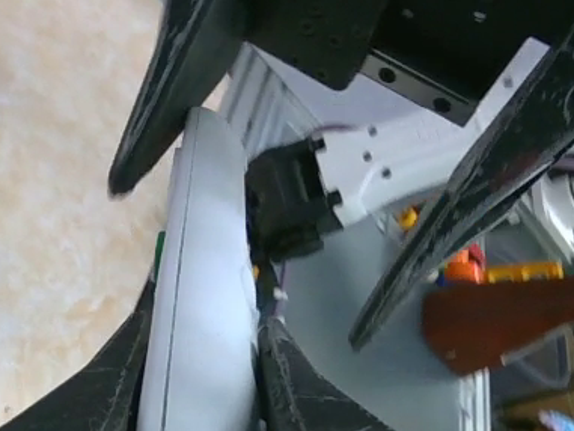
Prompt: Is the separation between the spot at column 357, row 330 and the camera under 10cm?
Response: no

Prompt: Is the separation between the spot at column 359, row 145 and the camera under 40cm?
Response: no

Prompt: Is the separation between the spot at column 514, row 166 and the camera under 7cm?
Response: no

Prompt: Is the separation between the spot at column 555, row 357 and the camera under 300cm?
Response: yes

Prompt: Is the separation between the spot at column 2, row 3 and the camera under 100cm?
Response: yes

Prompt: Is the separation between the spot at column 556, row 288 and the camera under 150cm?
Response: yes

